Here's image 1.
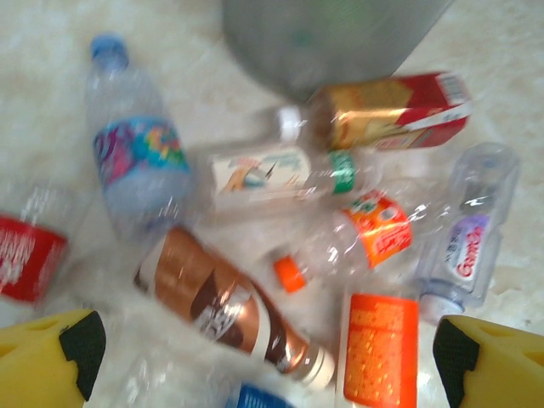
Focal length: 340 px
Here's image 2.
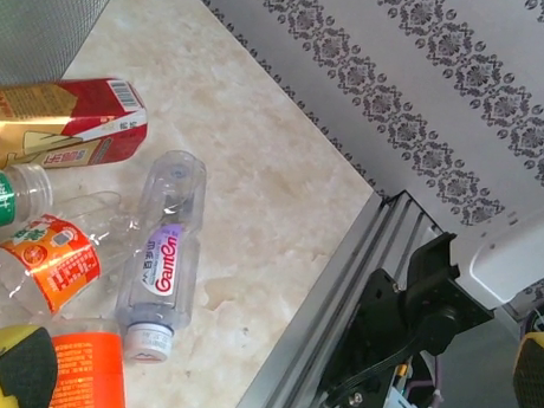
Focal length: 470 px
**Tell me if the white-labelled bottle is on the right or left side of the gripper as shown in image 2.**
left

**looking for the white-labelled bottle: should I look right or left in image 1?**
right

